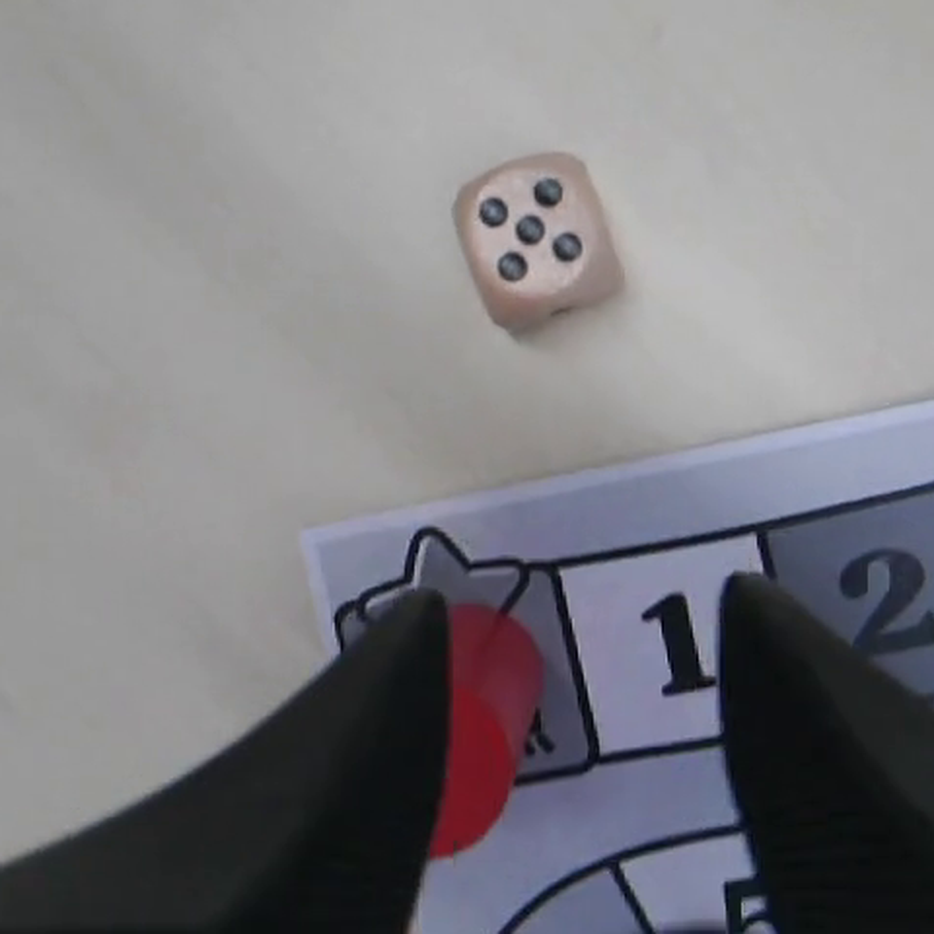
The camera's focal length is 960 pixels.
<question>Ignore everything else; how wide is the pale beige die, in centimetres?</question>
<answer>2.9</answer>
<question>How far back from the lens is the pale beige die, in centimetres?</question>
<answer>18.6</answer>
